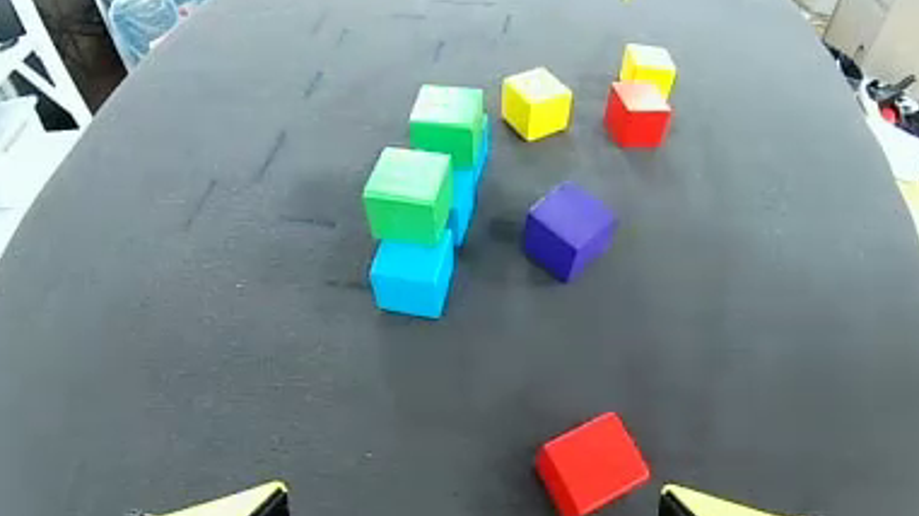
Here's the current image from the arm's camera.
Input: In a NumPy image array indexed as img[row, col] with row 0 at the top, is the row index of the purple cube at (x=570, y=225) smaller than that of the yellow cube at (x=536, y=102)?
[A] yes [B] no
Output: [B]
Input: If someone looked at this image through the back of the sheet, on which side of the red cube at (x=584, y=466) would they see the green cube at (x=408, y=194), right or left?
[A] right [B] left
Output: [A]
Input: Which side of the purple cube at (x=570, y=225) needs a block so the green cube at (x=408, y=194) can't slide sideways into it, left or right, from the camera's view?
[A] left [B] right
Output: [A]
Input: If you spun the picture half a turn, which of the green cube at (x=408, y=194) or the yellow cube at (x=536, y=102) would sit higher in the frame?
[A] the green cube [B] the yellow cube
Output: [A]
